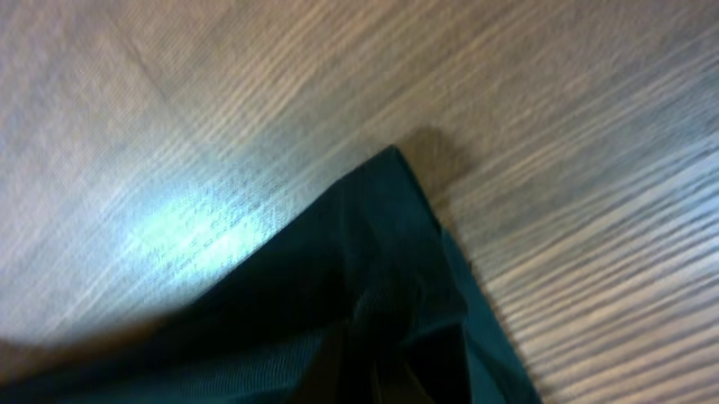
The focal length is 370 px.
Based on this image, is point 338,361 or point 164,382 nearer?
point 338,361

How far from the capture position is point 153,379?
233 mm

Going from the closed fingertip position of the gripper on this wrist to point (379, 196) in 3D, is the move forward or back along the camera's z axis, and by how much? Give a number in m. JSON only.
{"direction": "forward", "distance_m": 0.070}

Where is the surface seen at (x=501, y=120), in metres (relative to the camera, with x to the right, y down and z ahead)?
(0.059, -0.032, 0.147)

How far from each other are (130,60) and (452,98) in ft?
0.54

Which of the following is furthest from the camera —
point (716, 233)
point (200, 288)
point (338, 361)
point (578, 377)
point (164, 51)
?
point (200, 288)

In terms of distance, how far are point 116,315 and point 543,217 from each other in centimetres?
26.1

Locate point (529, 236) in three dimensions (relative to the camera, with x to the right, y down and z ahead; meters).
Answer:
(0.073, 0.015, 0.154)

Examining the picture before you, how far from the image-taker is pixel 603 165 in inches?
5.51

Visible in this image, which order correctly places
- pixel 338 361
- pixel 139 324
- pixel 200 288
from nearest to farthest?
pixel 338 361, pixel 200 288, pixel 139 324

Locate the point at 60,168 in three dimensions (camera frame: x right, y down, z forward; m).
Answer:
(-0.183, -0.020, 0.223)

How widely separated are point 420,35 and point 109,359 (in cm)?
28.4

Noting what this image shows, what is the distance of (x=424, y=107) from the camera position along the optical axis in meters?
0.15

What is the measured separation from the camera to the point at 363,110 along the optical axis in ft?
0.53

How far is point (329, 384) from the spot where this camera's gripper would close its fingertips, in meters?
0.04

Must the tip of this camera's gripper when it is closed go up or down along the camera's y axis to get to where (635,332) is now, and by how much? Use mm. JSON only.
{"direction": "down", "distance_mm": 20}

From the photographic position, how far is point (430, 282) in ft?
0.54

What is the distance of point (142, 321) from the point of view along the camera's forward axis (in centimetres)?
23.3

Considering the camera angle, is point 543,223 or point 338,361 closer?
point 338,361

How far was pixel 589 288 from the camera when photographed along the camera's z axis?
0.15 meters

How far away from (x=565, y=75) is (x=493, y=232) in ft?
0.22

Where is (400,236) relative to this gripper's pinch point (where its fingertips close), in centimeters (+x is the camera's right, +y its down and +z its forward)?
(2.0, -1.9, 6.9)

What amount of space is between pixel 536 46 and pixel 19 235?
32.9cm

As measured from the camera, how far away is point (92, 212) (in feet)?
0.73

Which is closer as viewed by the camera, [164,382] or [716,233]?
[716,233]

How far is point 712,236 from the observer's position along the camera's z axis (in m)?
0.14

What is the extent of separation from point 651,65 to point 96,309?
326mm
